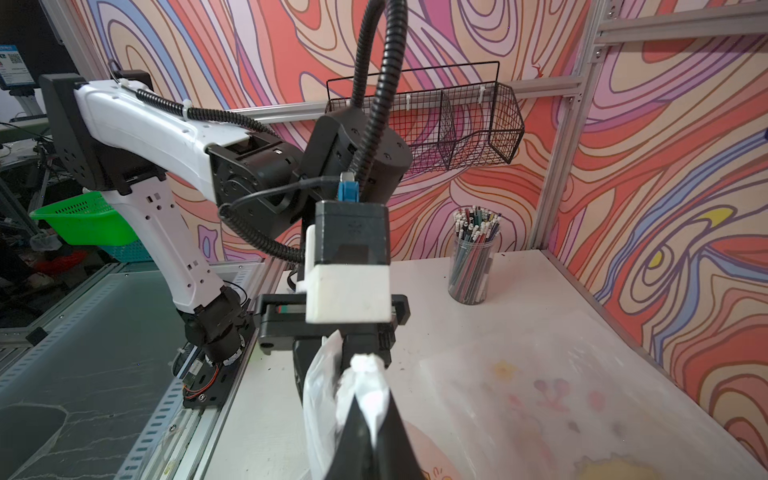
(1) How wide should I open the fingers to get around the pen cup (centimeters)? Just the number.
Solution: 7.6
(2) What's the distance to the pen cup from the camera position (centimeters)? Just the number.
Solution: 53.9
